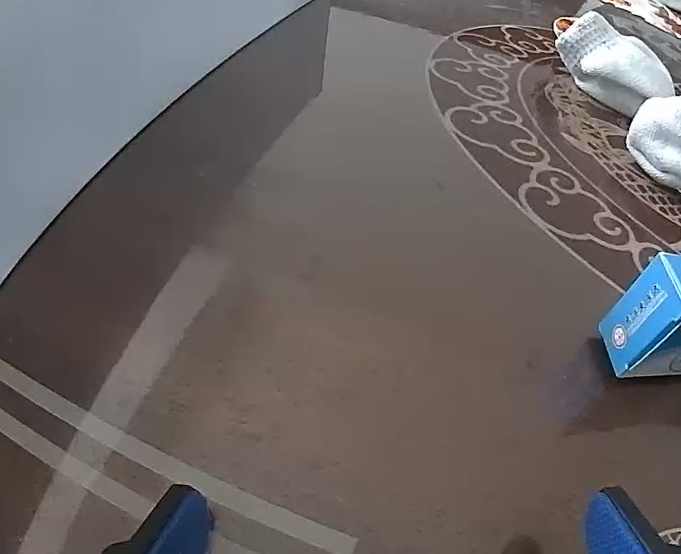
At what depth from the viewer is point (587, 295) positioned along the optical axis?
0.174 metres

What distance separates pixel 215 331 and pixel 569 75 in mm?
293

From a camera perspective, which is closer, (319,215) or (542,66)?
(319,215)

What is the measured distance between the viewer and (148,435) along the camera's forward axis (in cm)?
12.8

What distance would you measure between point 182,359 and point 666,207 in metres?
0.235

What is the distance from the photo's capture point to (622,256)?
191 millimetres

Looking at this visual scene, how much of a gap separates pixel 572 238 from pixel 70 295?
193 millimetres

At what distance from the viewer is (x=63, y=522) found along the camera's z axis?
11.0cm

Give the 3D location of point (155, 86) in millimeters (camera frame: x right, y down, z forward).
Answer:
(-85, -89, 212)

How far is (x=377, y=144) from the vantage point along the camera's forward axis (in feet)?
0.723

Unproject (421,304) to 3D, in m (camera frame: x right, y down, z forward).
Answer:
(0.026, 0.009, 0.164)

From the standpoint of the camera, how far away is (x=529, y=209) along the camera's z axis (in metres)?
0.202

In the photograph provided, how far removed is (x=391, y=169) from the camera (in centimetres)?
20.9

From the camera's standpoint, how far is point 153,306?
15.6cm

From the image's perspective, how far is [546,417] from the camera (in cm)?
14.1

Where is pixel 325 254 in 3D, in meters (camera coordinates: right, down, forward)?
(-0.005, -0.008, 0.175)

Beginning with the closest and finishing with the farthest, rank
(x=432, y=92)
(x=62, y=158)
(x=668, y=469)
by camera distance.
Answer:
(x=668, y=469)
(x=62, y=158)
(x=432, y=92)

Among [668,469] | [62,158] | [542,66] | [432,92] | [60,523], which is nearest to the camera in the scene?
[60,523]

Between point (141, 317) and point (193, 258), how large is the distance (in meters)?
0.028

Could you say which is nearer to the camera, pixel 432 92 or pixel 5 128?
pixel 5 128

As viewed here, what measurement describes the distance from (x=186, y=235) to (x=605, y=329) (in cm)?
14.7

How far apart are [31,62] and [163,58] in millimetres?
80

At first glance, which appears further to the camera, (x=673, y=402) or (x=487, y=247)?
(x=487, y=247)
